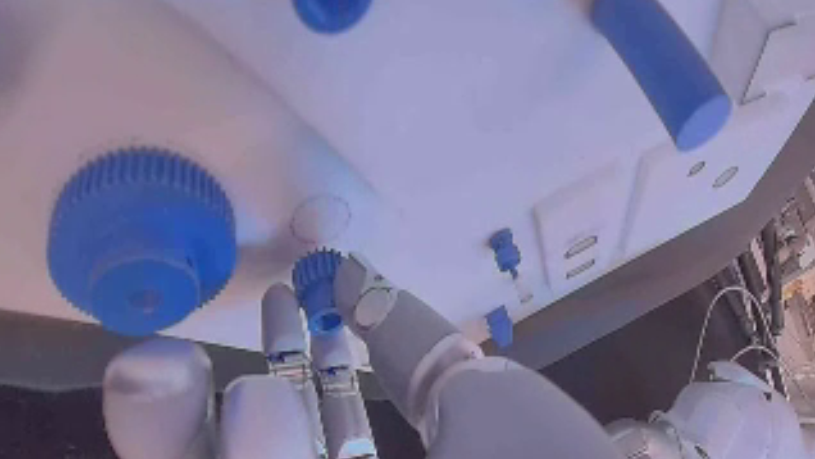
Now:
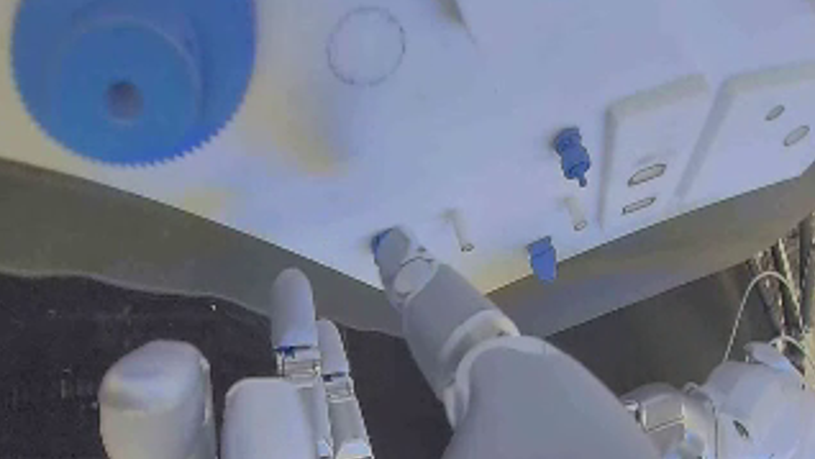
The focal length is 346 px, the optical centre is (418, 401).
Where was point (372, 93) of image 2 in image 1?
[329, 245]
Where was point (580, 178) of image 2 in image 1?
[512, 271]
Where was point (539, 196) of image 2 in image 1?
[485, 281]
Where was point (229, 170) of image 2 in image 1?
[221, 309]
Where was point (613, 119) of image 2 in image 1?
[538, 216]
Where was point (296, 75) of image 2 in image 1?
[268, 244]
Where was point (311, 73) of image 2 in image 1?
[279, 241]
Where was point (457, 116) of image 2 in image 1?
[401, 246]
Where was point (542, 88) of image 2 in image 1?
[469, 211]
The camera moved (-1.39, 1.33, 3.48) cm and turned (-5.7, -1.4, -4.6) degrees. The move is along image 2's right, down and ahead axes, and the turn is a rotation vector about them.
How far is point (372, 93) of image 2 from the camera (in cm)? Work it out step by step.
Match in image 1: (329, 245)
Lens distortion: too large to triangulate
Depth ≈ 9.7 cm
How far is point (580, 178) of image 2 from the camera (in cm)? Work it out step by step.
Match in image 1: (512, 271)
Lens distortion: too large to triangulate
Depth ≈ 13.5 cm
